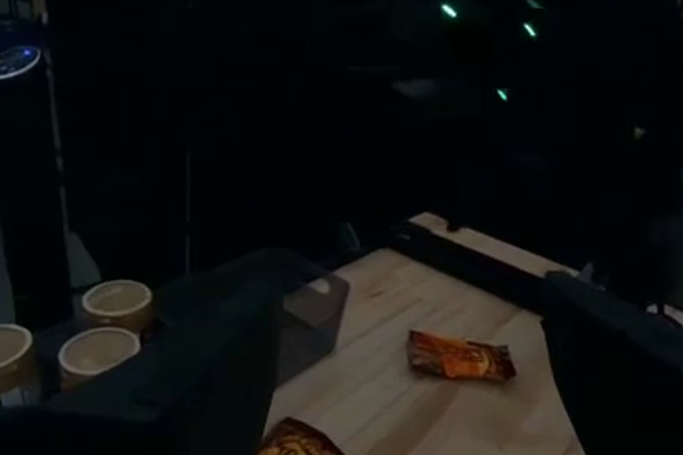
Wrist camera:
Query: Is the horizontal gap from the lid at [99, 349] to the left edge bigger than half the image width?
Result: no
Query: Compared with the left side of the image, does the right side show less or more of the lid?
Result: less
